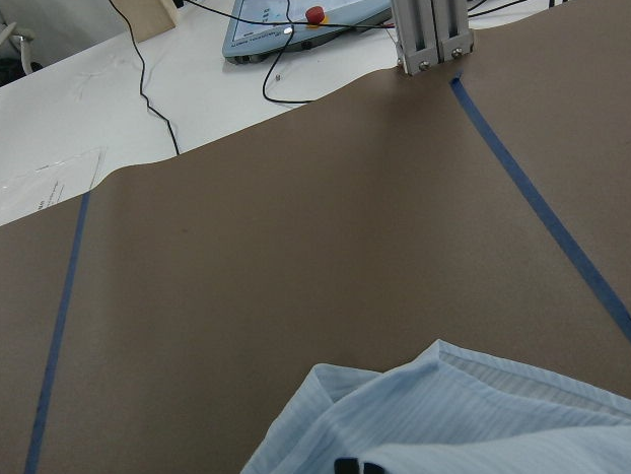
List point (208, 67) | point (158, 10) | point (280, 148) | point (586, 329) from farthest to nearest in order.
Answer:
point (158, 10), point (208, 67), point (280, 148), point (586, 329)

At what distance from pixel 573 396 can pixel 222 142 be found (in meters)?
0.389

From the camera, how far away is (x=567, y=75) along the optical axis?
0.395m

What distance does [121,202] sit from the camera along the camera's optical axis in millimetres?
485

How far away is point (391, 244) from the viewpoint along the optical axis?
1.141ft

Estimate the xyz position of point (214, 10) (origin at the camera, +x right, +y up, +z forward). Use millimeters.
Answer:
(-206, 462, 953)

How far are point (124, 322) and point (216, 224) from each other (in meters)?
0.112

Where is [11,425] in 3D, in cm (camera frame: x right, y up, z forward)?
(-23.2, -14.4, 36.0)

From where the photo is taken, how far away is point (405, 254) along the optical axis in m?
0.338

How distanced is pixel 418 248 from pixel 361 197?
0.240 feet

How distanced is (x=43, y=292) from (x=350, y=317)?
305 millimetres

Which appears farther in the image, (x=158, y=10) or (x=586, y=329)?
(x=158, y=10)

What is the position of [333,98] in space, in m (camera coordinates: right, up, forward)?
(0.018, 0.142, 0.480)

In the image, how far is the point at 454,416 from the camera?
26.0 cm

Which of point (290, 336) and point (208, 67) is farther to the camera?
point (208, 67)

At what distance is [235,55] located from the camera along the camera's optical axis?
77.8 centimetres

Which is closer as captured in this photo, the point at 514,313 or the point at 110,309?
the point at 514,313

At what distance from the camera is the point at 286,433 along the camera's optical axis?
0.284 m

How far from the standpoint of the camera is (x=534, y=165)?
13.72 inches

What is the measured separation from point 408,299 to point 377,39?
52.9 cm

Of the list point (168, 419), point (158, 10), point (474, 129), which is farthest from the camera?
point (158, 10)

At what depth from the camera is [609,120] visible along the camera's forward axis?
35.2 cm

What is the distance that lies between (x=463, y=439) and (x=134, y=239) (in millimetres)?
335
